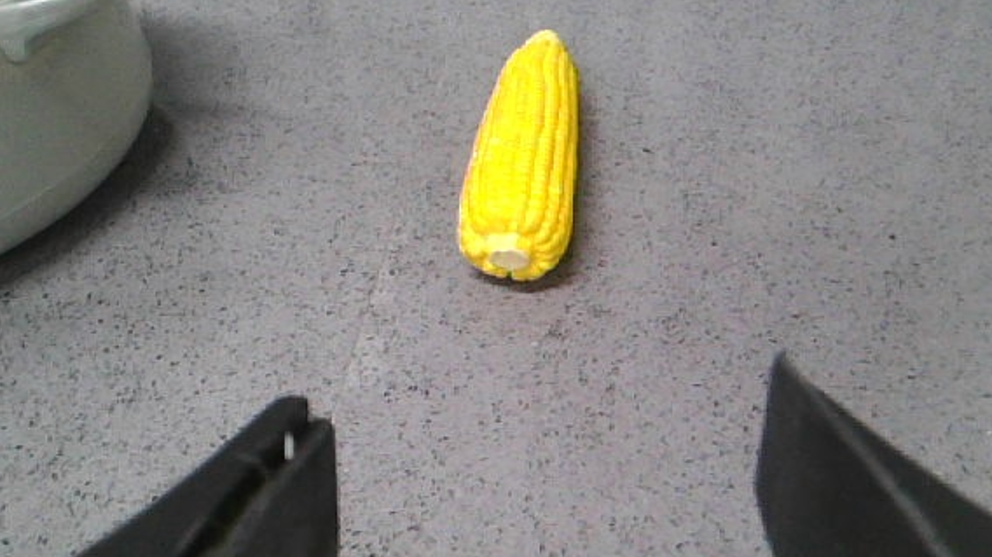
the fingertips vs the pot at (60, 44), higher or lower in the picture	lower
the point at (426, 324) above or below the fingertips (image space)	above
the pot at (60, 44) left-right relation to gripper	left
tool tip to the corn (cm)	25.8
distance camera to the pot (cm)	37.1
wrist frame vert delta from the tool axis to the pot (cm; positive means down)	-0.9
